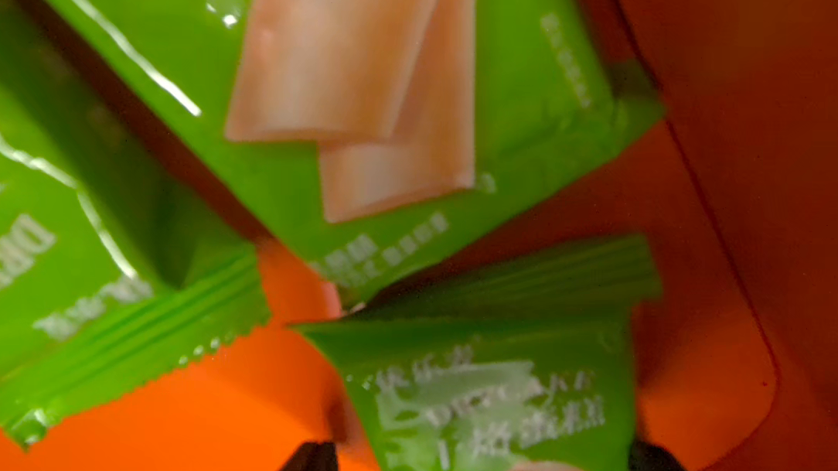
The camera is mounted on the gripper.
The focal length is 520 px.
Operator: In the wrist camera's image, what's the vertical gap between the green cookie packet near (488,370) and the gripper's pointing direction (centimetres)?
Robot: Up: 3 centimeters
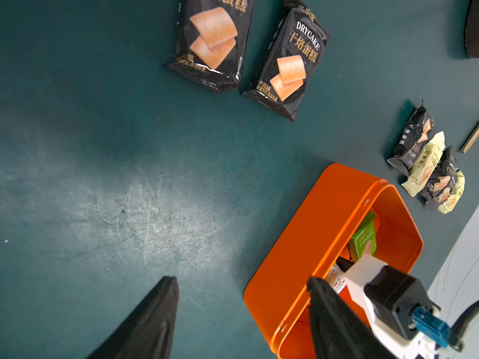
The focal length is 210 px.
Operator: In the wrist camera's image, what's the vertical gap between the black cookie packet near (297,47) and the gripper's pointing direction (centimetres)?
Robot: Up: 9 centimeters
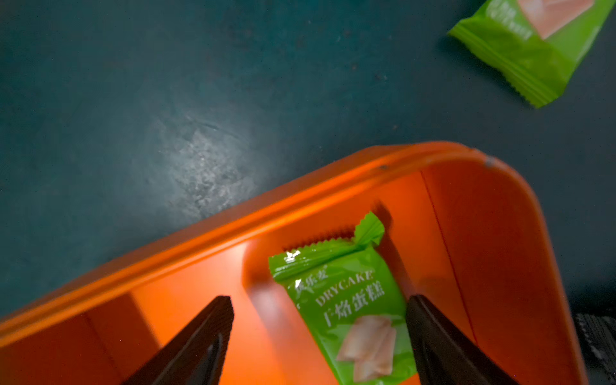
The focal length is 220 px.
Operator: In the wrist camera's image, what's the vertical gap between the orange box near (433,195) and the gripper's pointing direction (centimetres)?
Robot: Up: 4 centimeters
